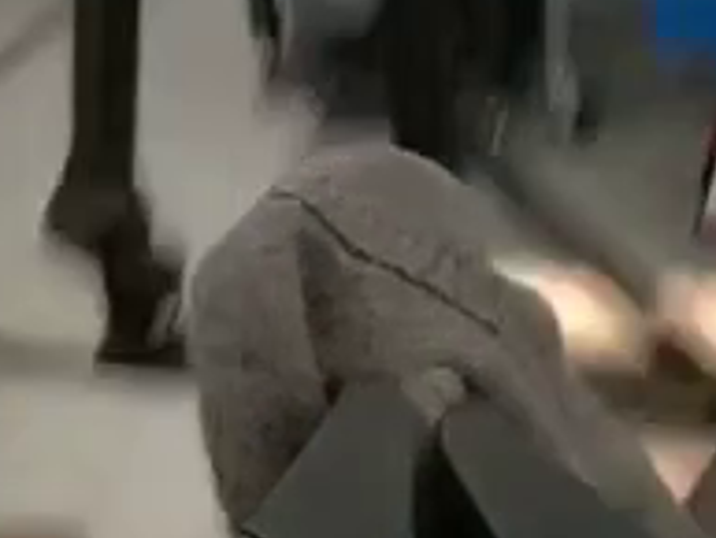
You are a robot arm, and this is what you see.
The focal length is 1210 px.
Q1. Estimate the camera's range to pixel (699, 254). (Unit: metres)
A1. 2.458m

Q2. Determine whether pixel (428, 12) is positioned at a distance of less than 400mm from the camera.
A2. no

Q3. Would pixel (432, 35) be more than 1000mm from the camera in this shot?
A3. no

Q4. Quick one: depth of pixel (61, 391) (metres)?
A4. 2.301m

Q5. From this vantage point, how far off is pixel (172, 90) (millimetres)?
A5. 3525mm

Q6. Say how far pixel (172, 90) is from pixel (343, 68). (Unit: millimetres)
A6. 690mm

